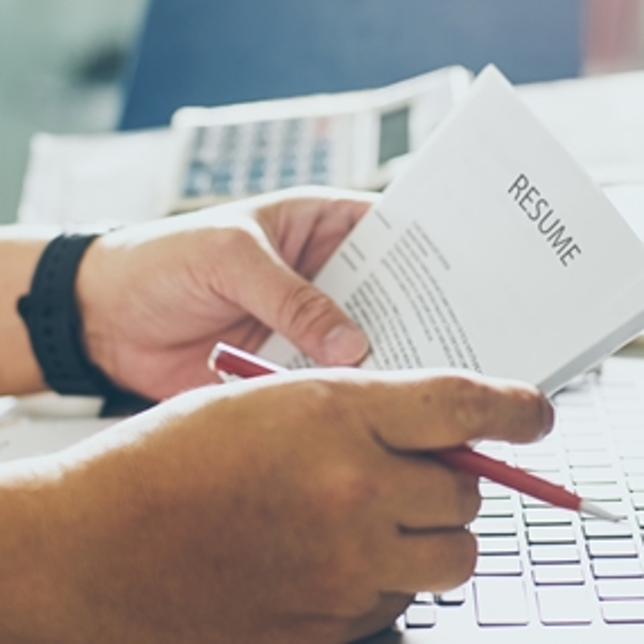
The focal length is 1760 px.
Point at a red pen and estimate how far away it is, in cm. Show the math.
Location: (453, 455)
Edges: (213, 351), (620, 518)
Apparent span = √((620 - 213)² + (518 - 351)²) = 440 px
Real span ≈ 13.6 cm
Distance = focal length × real span / apparent span = 1760 × 13.6 / 440 = 54.4 cm
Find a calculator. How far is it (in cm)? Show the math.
Location: (310, 138)
Edges: (184, 168), (462, 96)
Apparent span = √((462 - 184)² + (168 - 96)²) = 287 px
Real span ≈ 14.6 cm
Distance = focal length × real span / apparent span = 1760 × 14.6 / 287 = 89.5 cm
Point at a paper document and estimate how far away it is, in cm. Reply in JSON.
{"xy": [491, 258], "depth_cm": 60.3}
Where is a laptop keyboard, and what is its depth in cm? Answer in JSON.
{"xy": [595, 550], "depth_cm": 59.9}
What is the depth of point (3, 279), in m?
0.73
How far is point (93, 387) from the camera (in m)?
0.72
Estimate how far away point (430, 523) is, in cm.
53.2
